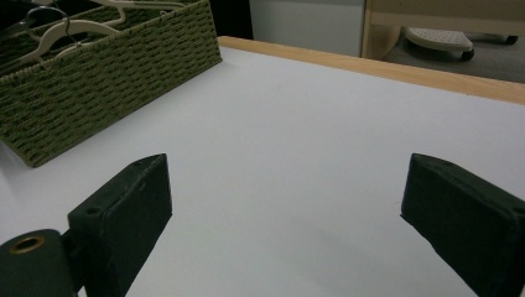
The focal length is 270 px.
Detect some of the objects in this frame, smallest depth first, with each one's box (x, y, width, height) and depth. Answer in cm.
- green woven basket: [0, 0, 222, 167], 36.0 cm
- white clothes hanger: [0, 6, 119, 68], 45.3 cm

